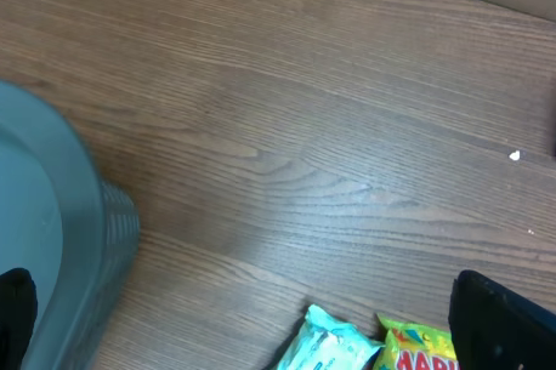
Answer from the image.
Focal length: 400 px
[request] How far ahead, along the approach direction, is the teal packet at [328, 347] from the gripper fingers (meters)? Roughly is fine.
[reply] 0.19 m
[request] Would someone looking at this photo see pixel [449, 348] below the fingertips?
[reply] yes
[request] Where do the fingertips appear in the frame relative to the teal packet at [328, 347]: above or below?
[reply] above
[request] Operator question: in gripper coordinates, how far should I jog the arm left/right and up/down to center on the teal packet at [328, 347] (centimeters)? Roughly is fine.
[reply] right 9 cm; down 27 cm
